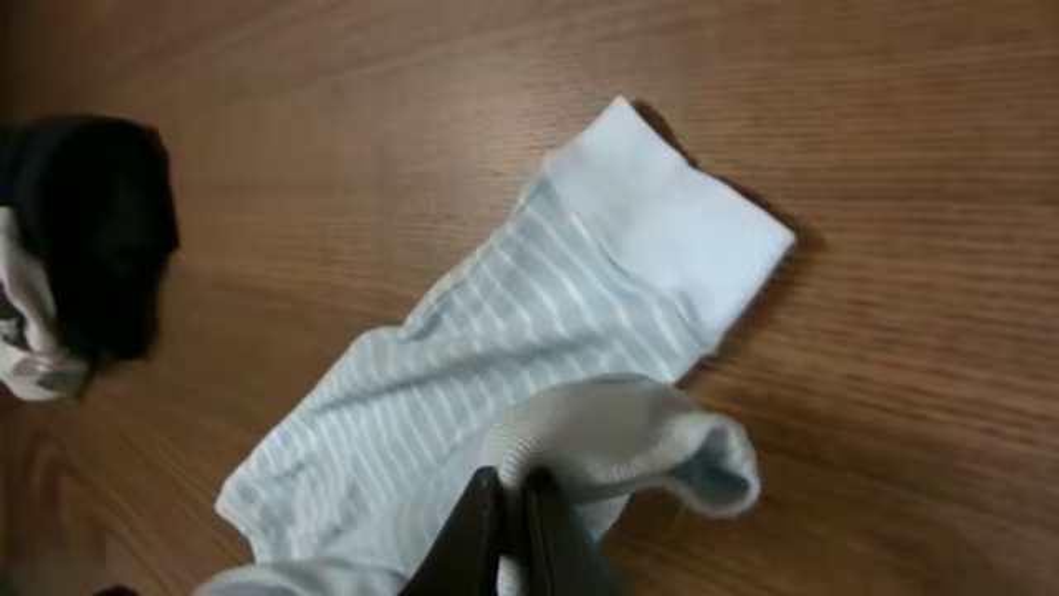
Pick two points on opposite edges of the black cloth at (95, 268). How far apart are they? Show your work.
Real size ≈ 16.4 cm
Opposite edges: (75, 116), (107, 358)
Size in pixels = sqrt((107 - 75)^2 + (358 - 116)^2) = 244 px
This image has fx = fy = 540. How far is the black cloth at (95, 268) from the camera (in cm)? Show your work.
Distance from the camera = focal length * real size / size in pixels = 540 * 16.4 / 244 = 36.3 cm
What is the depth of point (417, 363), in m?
0.20
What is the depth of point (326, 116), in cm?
25.1
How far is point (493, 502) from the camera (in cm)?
7.7
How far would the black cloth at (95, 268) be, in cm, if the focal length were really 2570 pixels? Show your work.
Distance from the camera = focal length * real size / size in pixels = 2570 * 16.4 / 244 = 172.7 cm
